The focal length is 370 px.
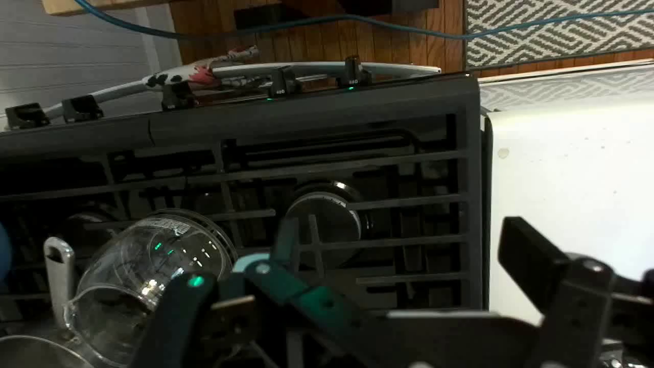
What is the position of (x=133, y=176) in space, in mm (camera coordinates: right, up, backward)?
(-243, 12, -467)

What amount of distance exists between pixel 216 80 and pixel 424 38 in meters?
0.870

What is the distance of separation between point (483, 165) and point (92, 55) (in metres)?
1.020

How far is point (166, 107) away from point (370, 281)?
0.352 meters

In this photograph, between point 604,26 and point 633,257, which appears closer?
point 633,257

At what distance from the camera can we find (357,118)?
0.381 m

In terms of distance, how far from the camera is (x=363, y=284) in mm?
495

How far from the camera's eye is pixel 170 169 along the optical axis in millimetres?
462

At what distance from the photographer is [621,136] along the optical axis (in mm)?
406

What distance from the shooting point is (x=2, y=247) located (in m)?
0.487

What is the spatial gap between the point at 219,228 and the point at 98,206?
181 millimetres

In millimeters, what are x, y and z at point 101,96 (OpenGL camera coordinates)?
(-309, 122, -510)

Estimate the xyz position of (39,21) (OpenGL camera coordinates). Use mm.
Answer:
(-636, 360, -824)

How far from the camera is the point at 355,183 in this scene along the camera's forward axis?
1.529 feet

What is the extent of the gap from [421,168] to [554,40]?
0.963 m

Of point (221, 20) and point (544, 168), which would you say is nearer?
point (544, 168)

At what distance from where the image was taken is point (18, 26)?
77.2cm

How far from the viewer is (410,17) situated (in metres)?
1.200

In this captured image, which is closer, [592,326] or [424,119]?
[592,326]

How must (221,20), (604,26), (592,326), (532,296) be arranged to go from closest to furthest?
(592,326) → (532,296) → (604,26) → (221,20)

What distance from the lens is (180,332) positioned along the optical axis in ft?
0.287

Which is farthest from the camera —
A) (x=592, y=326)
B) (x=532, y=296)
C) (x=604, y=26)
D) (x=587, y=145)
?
(x=604, y=26)

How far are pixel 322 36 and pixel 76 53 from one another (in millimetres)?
706
